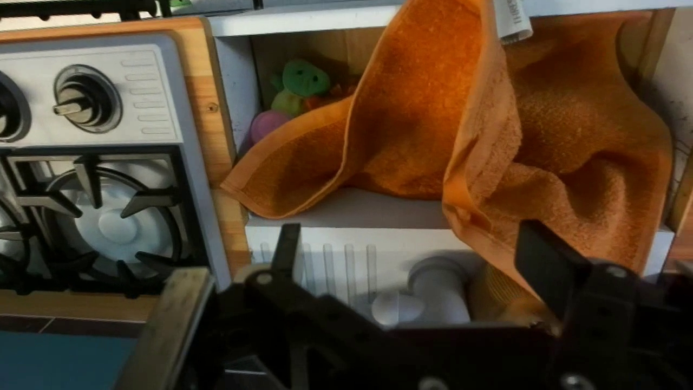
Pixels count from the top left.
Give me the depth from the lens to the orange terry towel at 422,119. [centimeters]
32.9 cm
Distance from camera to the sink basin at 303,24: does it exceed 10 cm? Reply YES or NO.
YES
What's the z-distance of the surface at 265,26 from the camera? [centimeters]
28.2 cm
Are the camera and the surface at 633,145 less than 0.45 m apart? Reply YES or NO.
YES
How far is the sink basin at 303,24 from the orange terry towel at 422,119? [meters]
0.121 m
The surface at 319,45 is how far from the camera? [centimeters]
34.4 cm
